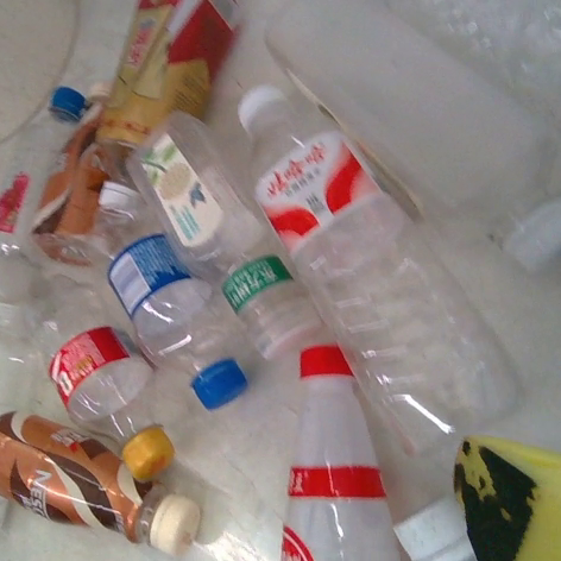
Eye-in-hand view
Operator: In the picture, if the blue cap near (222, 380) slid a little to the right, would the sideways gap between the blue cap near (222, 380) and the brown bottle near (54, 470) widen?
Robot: yes
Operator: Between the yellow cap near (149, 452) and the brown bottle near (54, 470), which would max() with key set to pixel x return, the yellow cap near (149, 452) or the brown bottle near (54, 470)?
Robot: the yellow cap
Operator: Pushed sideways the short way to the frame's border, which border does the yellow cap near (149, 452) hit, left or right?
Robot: left
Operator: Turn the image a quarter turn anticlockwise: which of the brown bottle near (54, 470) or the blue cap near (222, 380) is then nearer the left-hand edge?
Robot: the blue cap
